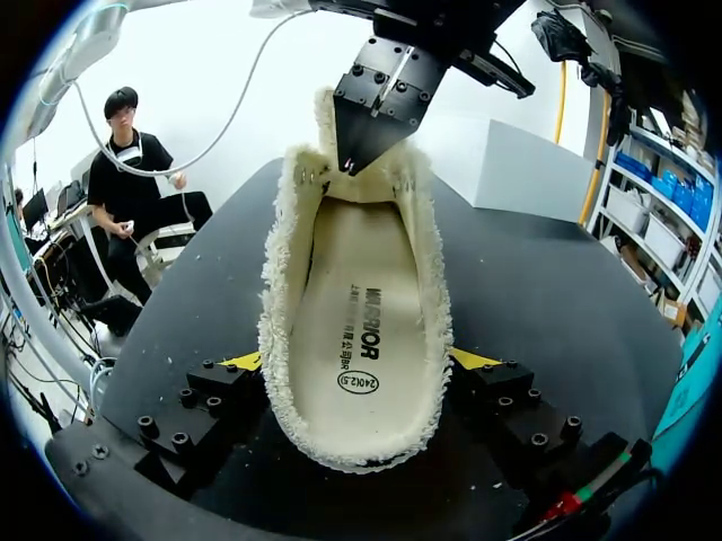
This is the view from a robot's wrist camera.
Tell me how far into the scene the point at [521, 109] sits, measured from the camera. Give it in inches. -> 42.0 inches.
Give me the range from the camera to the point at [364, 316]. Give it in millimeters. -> 117 millimeters.
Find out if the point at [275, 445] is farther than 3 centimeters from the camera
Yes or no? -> Yes.
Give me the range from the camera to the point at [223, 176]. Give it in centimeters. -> 125.4 centimeters.
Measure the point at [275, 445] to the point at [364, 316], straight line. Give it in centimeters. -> 8.1 centimeters.
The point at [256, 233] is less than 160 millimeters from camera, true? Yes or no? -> No.
